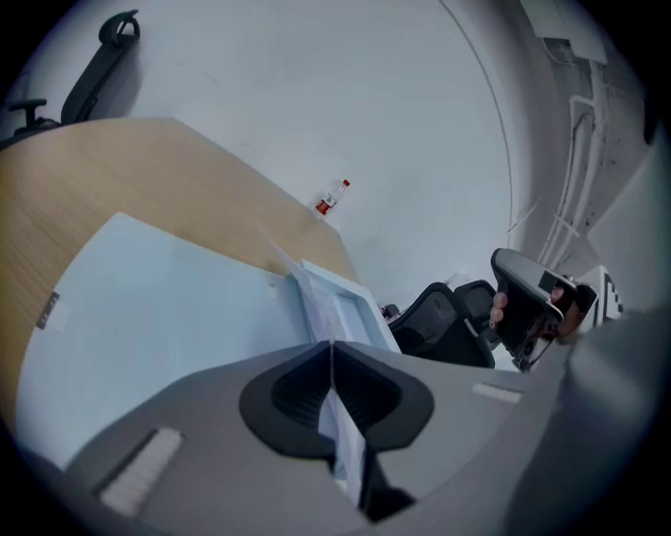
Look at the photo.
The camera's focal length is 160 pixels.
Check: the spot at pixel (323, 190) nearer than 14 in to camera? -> nope
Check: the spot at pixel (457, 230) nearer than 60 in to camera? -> yep
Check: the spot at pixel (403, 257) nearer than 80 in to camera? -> yep
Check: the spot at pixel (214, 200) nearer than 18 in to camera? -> yep
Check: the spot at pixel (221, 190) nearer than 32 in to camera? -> yep
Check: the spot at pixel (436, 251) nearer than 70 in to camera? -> yep
